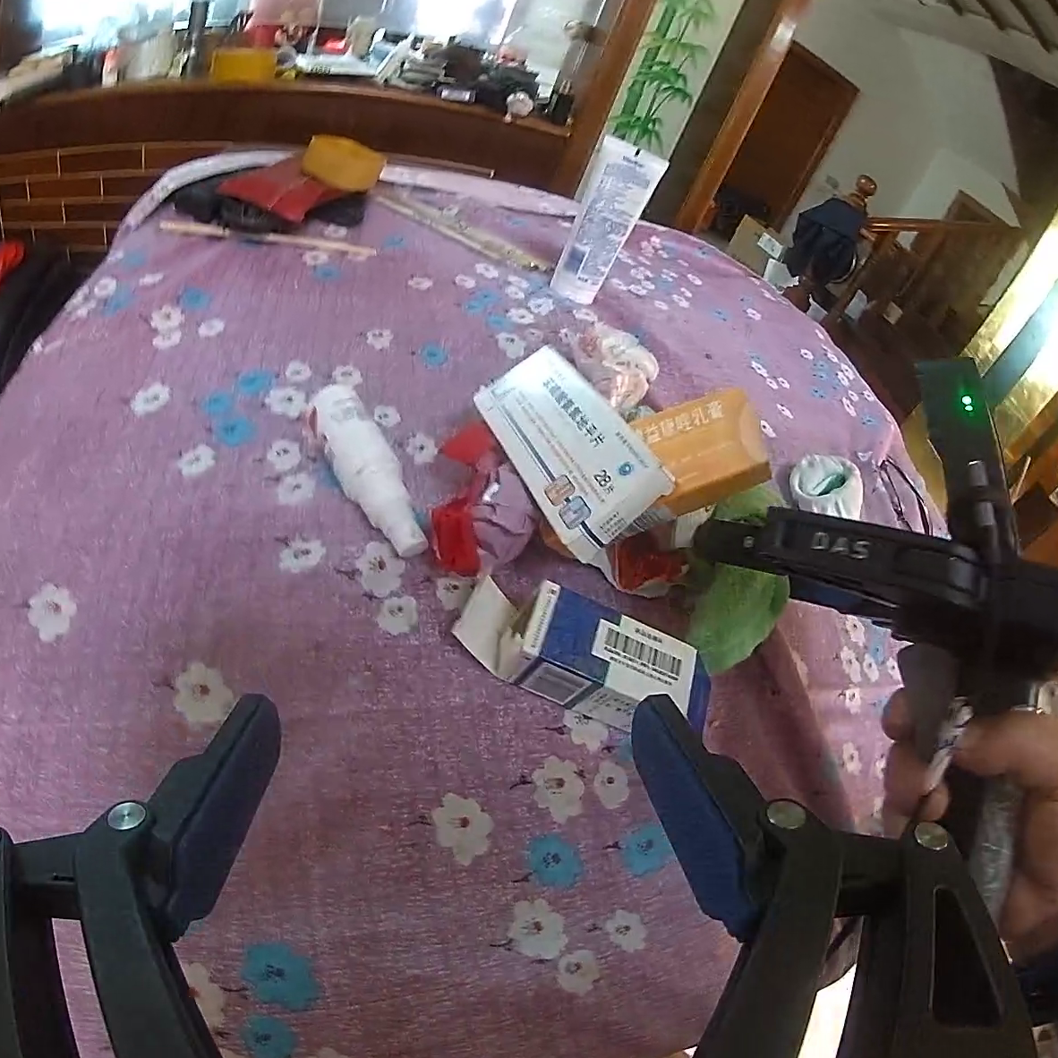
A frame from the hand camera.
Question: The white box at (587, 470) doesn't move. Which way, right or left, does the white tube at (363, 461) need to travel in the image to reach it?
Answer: right

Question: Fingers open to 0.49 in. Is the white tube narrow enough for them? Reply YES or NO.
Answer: NO

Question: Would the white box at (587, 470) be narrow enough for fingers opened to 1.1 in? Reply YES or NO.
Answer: NO

